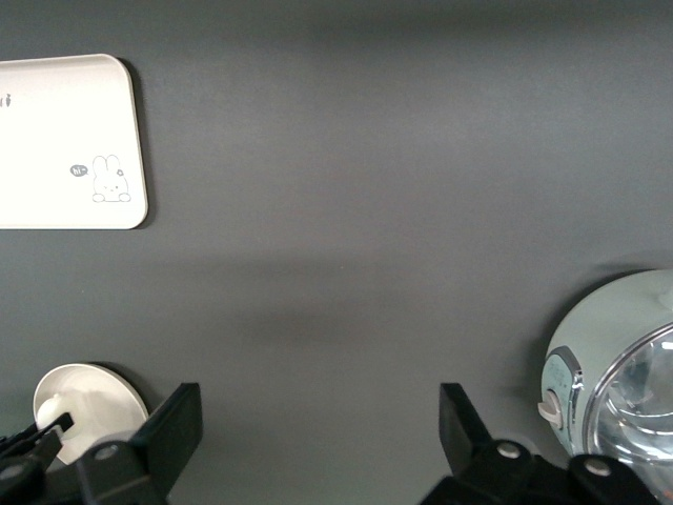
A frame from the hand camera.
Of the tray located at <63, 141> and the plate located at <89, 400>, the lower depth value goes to the tray.
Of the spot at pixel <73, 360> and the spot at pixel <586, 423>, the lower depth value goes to the spot at pixel <586, 423>.
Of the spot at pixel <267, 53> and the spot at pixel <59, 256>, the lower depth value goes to the spot at pixel <267, 53>.
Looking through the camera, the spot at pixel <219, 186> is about fifty-three centimetres away.
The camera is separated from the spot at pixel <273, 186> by fifty-one centimetres.
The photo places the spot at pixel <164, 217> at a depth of fifty-five centimetres.
